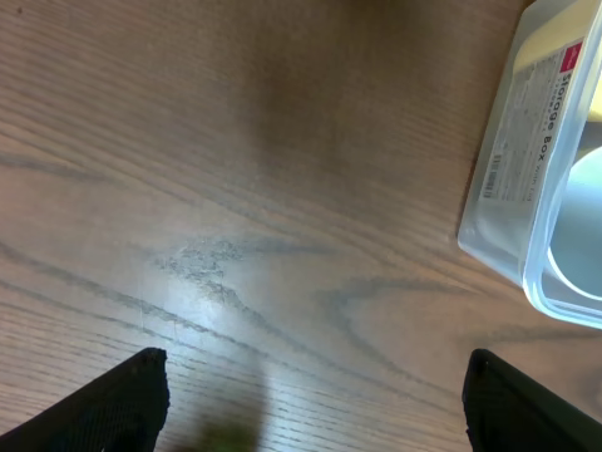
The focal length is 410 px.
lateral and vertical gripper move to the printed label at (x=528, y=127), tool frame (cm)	right 11, then up 3
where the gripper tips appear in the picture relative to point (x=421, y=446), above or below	above
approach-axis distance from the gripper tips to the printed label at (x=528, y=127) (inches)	5
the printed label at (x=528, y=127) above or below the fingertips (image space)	above
